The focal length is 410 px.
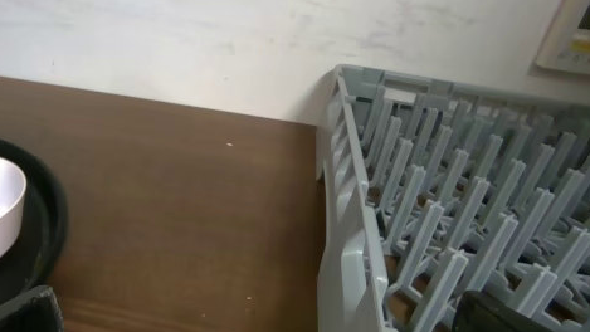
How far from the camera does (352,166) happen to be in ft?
1.052

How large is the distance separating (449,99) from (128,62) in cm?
45.7

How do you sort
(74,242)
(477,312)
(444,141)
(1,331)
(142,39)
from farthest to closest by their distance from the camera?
(142,39) > (444,141) > (74,242) > (477,312) > (1,331)

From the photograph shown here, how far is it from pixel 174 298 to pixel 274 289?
0.262 ft

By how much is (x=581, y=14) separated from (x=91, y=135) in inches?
24.76

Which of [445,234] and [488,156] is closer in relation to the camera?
[445,234]

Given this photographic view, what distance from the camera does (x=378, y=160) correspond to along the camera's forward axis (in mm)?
536

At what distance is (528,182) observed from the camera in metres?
0.471

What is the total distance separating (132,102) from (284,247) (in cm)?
35.7

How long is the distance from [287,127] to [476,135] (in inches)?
9.86

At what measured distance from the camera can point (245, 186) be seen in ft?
1.481

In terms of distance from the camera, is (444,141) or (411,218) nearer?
(411,218)

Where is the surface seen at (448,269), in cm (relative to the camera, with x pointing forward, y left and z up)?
(26.1, -9.3, -6.3)

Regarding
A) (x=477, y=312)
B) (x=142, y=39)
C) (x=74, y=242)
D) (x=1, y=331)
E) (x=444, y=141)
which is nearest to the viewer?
(x=1, y=331)

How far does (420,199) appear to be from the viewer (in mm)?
465

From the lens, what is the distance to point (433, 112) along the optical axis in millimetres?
557

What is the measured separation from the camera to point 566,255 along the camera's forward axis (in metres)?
0.313

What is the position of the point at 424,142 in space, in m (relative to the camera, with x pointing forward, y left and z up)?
(0.540, -0.163, 0.030)

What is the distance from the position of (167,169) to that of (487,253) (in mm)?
321

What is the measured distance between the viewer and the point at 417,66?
1.915ft

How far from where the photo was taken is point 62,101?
0.550m

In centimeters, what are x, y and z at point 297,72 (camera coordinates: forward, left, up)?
(58.7, -0.2, 13.5)

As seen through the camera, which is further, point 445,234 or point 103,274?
point 445,234
